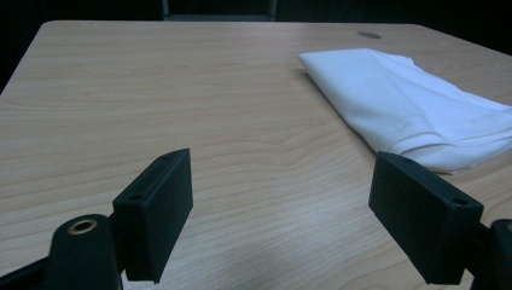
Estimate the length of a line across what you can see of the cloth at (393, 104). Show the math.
Actual size: about 20.1 cm
Edge pixels: (301, 61), (496, 154)
Size in pixels = sqrt((496 - 301)^2 + (154 - 61)^2) = 216 px
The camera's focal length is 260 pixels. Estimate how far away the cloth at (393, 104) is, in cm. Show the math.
Distance from the camera = focal length * actual size / size in pixels = 260 * 20.1 / 216 = 24.2 cm
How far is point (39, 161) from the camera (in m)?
0.167
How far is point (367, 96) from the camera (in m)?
0.238
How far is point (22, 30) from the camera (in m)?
0.996
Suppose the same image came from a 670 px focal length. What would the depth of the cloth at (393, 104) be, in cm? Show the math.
Distance from the camera = focal length * actual size / size in pixels = 670 * 20.1 / 216 = 62.3 cm
